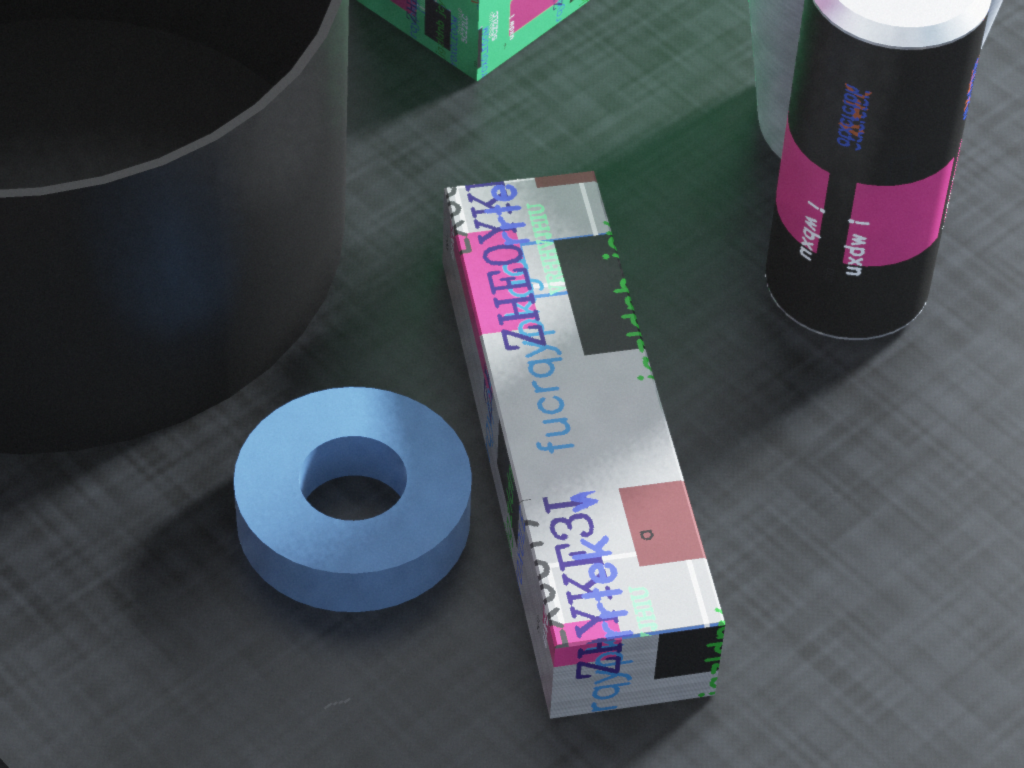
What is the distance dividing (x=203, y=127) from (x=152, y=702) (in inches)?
8.98

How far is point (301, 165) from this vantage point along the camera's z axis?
33.10 inches

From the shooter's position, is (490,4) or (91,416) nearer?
(91,416)

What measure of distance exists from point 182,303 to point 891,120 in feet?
0.702

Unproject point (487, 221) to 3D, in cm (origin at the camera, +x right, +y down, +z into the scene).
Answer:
(-0.8, -5.1, 88.4)

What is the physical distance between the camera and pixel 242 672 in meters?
0.816

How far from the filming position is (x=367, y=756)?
799 mm

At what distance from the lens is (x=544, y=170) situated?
0.950 meters

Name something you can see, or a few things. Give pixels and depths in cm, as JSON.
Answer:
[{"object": "box", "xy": [579, 448], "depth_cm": 82.7}]

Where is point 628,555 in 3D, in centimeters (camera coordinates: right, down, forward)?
(3.3, 4.8, 80.2)

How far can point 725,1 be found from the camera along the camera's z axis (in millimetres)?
1007

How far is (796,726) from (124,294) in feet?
0.752

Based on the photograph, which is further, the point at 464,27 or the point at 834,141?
the point at 464,27

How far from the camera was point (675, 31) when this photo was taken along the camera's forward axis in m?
0.996

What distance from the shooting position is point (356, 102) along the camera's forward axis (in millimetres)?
969

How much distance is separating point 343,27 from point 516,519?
0.155 meters

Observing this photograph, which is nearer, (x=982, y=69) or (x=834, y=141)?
(x=834, y=141)

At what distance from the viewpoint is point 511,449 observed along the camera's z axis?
0.826 metres
